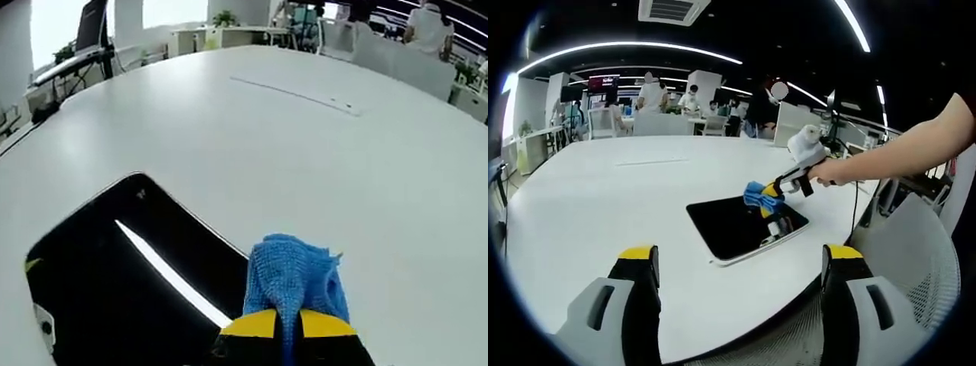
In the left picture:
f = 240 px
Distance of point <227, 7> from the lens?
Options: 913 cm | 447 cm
447 cm
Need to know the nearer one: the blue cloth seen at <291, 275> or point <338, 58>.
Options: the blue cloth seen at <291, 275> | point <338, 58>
the blue cloth seen at <291, 275>
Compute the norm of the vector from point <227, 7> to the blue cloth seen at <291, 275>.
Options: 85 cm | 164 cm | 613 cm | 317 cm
613 cm
